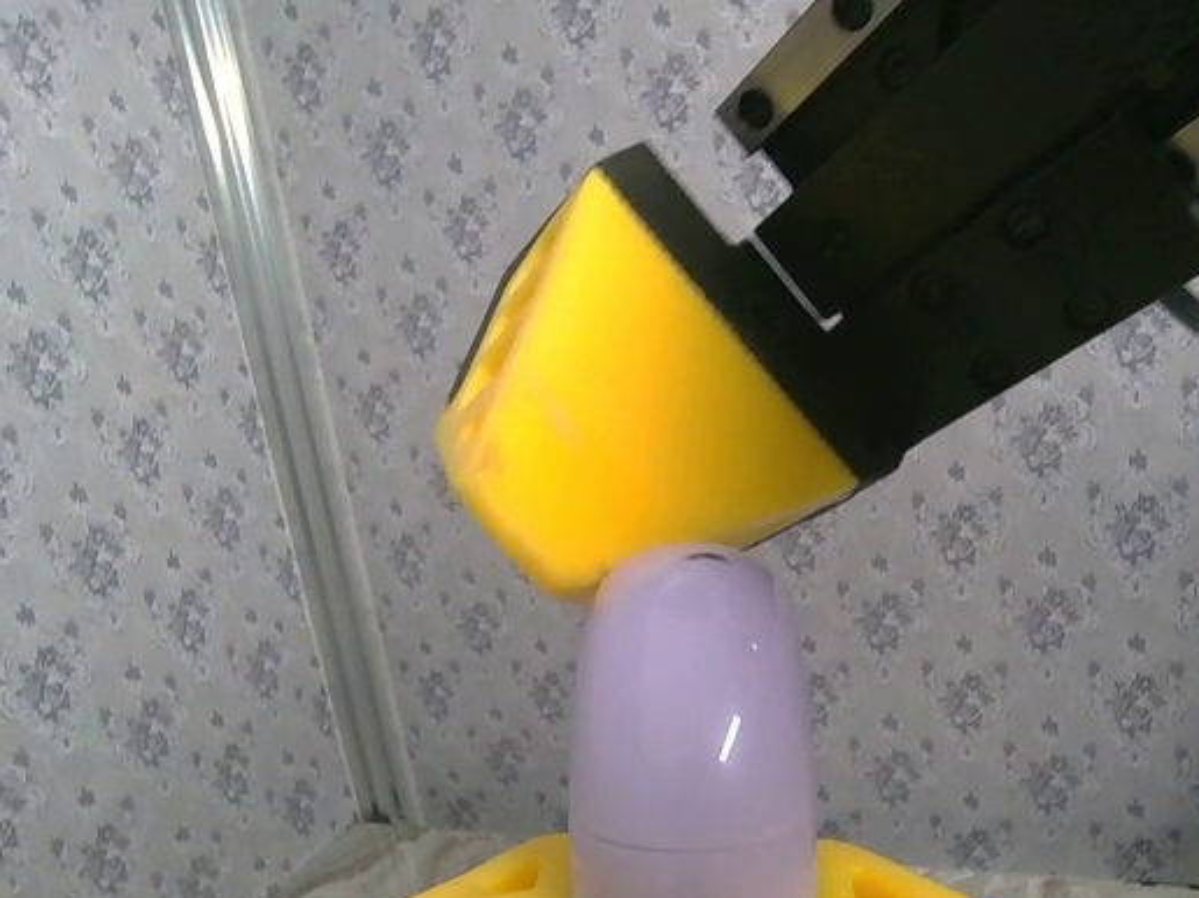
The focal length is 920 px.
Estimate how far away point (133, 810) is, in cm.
63.9
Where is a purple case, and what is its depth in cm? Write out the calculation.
Location: (694, 815)
Endpoints: (569, 814), (813, 814)
Size in pixels = 813 − 569 = 244 px
Physical size ≈ 1.9 cm
Depth = focal length × physical size ÷ size in pixels = 920 × 1.9 ÷ 244 = 7.2 cm
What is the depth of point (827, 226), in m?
0.139
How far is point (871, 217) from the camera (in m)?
0.136
